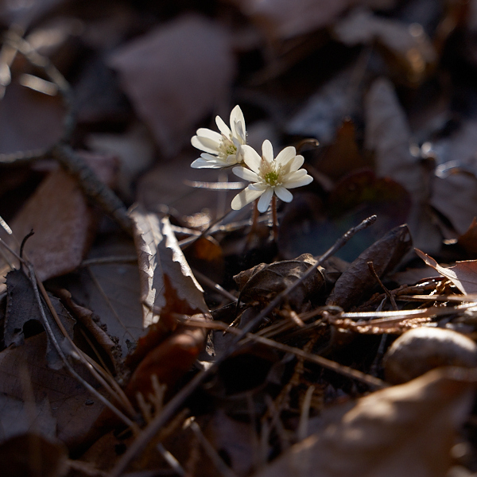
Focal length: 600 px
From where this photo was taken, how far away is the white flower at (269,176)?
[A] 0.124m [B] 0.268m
[A] 0.124m
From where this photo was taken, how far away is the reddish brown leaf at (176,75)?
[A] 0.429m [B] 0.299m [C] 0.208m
[C] 0.208m
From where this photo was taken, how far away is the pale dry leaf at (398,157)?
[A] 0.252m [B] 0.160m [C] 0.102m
[B] 0.160m
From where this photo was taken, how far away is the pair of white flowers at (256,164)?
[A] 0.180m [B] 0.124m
[B] 0.124m
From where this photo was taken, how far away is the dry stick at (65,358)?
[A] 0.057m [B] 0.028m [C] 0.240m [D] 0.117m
[D] 0.117m
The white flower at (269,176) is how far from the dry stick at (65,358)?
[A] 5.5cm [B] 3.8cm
[A] 5.5cm
